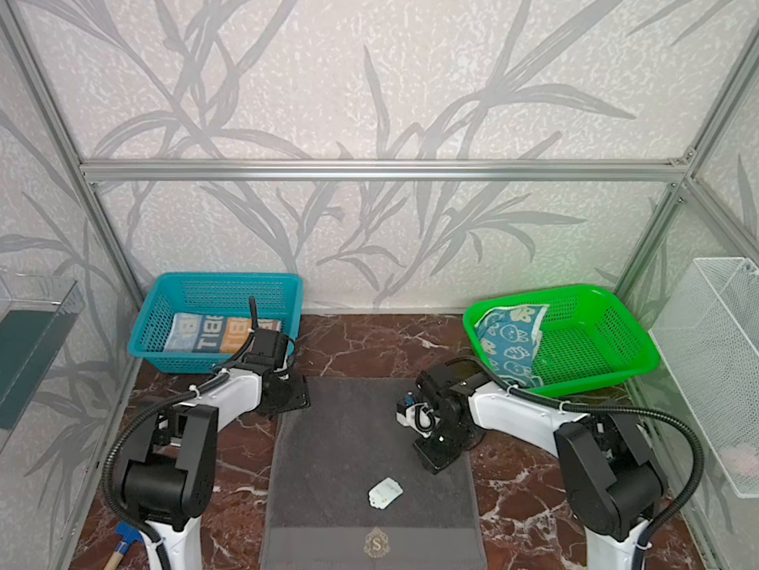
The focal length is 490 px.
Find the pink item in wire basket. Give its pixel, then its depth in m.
(743, 459), 0.738 m
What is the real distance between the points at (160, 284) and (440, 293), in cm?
69.0
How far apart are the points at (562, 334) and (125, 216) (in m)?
1.044
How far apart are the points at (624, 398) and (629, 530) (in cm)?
61.6
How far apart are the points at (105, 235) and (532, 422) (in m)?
0.944
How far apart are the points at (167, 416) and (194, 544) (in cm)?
16.7
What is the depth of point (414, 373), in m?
1.124
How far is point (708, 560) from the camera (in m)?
0.877
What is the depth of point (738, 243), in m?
0.832
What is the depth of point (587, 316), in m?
1.187
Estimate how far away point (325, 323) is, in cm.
122.3
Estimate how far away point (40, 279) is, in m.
0.876
